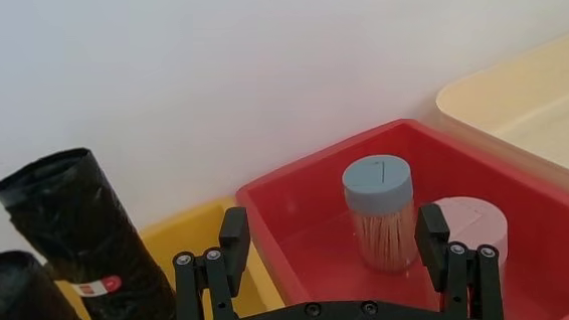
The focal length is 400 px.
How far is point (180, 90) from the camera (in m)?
0.301
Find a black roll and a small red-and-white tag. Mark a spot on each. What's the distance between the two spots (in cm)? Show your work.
Black roll: pixel (85, 236), depth ≈ 21.3 cm
Small red-and-white tag: pixel (102, 284), depth ≈ 22.7 cm
Difference in the image plane ≈ 3.0 cm
Depth difference = 22.7 - 21.3 = 1.4 cm
Straight-line distance = √(difference in the image plane² + depth difference²) = √(3.0² + 1.4²) = 3.3 cm
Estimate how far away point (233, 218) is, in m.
0.165
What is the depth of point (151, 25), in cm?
27.6
